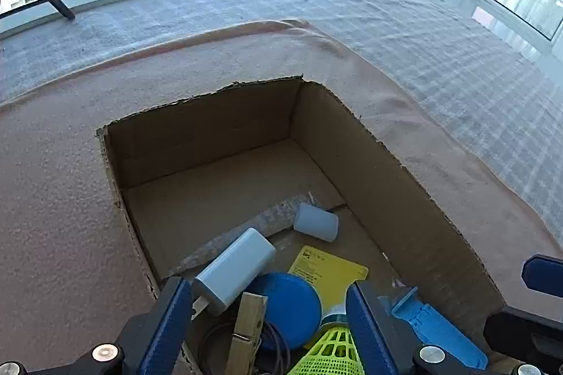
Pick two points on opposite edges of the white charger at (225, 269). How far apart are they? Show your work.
Real size: about 2.3 cm
Edge pixels: (215, 259), (245, 289)
Apparent size = sqrt((245 - 215)^2 + (289 - 259)^2) = 42 px
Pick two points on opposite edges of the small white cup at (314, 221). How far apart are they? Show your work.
Real size: about 3.4 cm
Edge pixels: (294, 214), (338, 231)
Apparent size = sqrt((338 - 294)^2 + (231 - 214)^2) = 47 px
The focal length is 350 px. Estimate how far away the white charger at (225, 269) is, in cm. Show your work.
Depth = focal length * real size / apparent size = 350 * 2.3 / 42 = 19.2 cm
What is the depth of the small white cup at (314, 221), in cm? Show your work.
Depth = focal length * real size / apparent size = 350 * 3.4 / 47 = 25.3 cm
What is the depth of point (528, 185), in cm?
35.8
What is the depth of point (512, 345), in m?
0.097
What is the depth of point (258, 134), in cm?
28.2
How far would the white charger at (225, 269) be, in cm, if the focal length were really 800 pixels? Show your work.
Depth = focal length * real size / apparent size = 800 * 2.3 / 42 = 43.8 cm
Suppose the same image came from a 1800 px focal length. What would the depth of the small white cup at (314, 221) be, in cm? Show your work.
Depth = focal length * real size / apparent size = 1800 * 3.4 / 47 = 130.2 cm
